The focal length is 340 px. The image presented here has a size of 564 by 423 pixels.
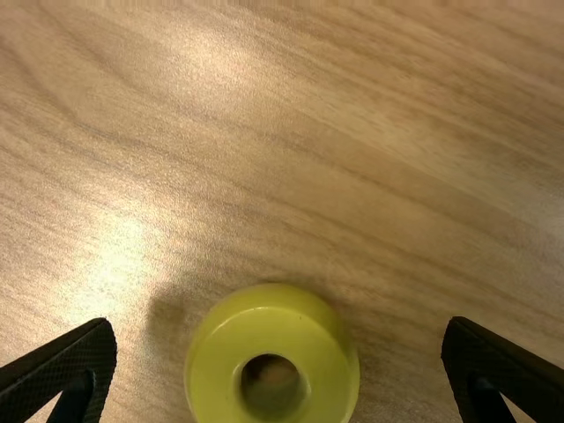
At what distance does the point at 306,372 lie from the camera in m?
0.09

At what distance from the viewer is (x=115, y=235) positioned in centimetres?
10.9

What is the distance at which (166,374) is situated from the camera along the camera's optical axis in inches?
4.26

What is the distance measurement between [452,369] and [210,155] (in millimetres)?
92

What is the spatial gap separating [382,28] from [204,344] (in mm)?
107

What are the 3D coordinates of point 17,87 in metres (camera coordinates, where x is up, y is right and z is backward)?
(0.041, -0.084, -0.110)

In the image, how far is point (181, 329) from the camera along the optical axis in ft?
0.35

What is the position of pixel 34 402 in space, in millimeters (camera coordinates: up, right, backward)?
(-37, -47, -66)

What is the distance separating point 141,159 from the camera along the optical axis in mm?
109

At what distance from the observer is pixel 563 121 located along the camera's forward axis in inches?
4.11

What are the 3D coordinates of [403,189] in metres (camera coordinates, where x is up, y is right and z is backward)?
(0.007, 0.039, -0.106)

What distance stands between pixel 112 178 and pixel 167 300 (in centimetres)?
4.3

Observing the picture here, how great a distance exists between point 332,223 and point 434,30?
6.8 cm

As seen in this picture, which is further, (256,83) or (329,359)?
(256,83)

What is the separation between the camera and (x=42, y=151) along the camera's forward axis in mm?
110

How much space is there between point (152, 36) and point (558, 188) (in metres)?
0.14

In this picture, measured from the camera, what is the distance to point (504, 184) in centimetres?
10.5

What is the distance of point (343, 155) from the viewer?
0.11m

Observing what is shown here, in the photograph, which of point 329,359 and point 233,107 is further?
point 233,107

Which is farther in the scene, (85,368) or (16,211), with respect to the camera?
(16,211)

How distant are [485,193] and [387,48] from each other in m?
0.05
